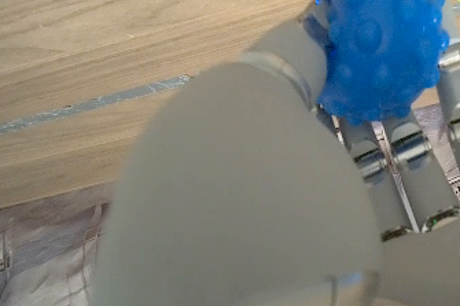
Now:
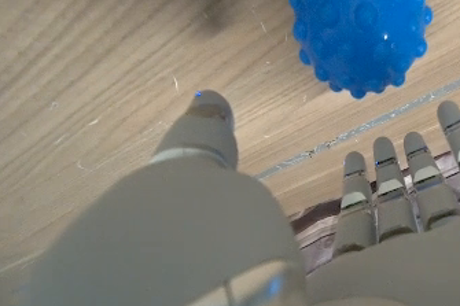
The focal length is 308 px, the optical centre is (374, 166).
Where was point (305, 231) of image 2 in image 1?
hidden
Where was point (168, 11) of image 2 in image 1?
out of view
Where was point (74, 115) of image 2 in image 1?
out of view
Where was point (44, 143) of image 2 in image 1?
out of view
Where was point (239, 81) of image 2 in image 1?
out of view
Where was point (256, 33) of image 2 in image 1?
out of view
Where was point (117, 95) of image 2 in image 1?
out of view
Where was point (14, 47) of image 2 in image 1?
out of view
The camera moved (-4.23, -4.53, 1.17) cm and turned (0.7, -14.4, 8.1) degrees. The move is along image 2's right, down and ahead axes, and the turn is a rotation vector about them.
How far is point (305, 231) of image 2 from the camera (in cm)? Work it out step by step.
In image 1: hidden, so can't triangulate
Depth by eye ~ 62.6 cm
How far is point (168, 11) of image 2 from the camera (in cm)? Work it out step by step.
In image 1: out of view, so can't triangulate
Depth by eye ~ 14.0 cm
